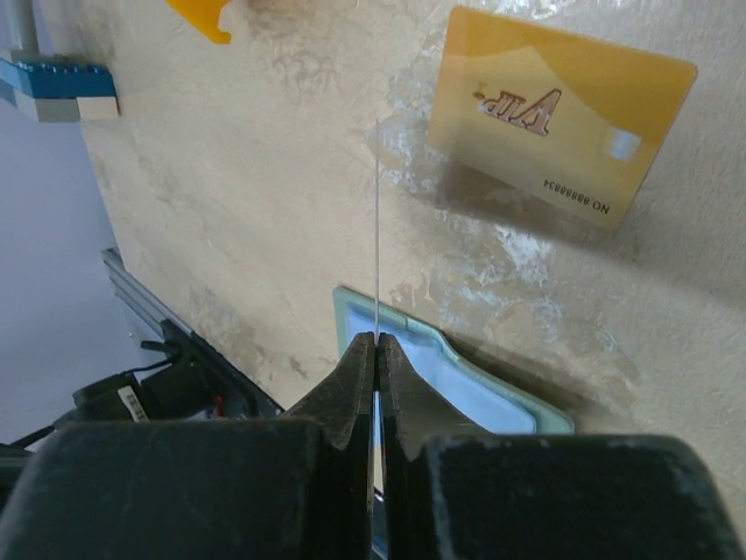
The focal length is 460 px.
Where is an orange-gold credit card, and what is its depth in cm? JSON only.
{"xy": [563, 116], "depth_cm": 15.3}
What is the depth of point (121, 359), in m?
0.748
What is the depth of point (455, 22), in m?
0.167
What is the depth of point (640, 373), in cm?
16.9
